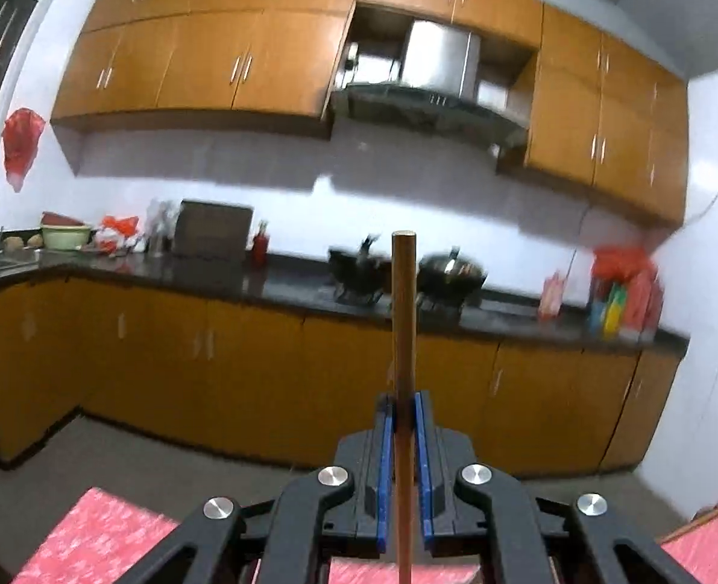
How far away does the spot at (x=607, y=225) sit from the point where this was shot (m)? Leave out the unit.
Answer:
1.87
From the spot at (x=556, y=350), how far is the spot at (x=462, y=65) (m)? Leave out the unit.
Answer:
1.35
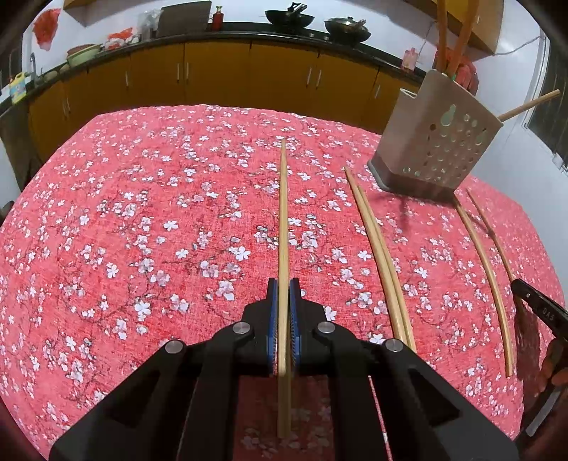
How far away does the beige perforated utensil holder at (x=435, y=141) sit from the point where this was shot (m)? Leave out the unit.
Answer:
0.17
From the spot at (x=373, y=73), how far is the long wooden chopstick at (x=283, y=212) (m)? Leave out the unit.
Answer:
1.34
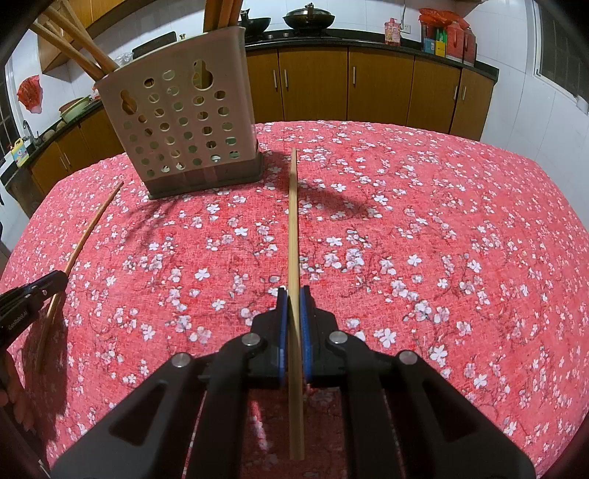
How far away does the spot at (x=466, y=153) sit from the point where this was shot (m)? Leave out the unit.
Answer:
0.25
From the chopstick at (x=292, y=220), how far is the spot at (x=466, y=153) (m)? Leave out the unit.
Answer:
0.30
